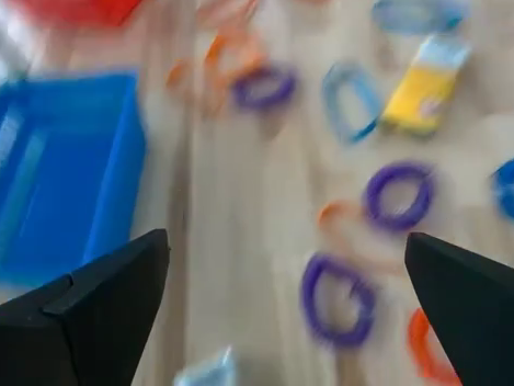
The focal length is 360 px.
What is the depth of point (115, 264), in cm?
8.1
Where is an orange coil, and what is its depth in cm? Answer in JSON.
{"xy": [436, 371], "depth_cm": 18.7}
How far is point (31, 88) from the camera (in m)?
0.266
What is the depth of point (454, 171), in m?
0.245
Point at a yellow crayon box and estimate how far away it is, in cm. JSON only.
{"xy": [420, 99], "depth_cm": 26.0}
